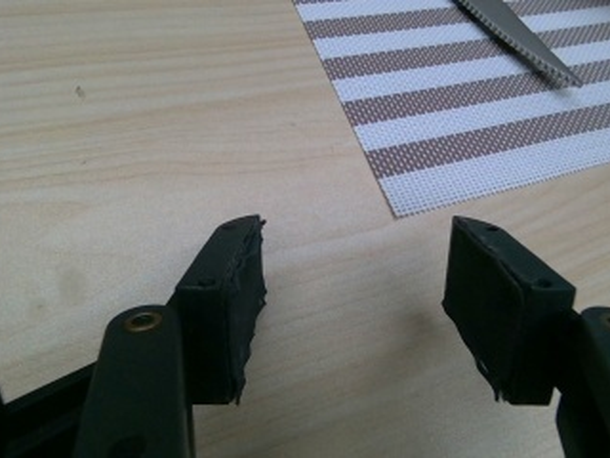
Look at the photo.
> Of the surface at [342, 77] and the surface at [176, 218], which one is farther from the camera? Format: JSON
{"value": "surface at [342, 77]"}
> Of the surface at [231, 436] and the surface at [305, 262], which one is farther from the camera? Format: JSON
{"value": "surface at [305, 262]"}
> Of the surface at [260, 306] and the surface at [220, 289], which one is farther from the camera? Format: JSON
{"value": "surface at [260, 306]"}
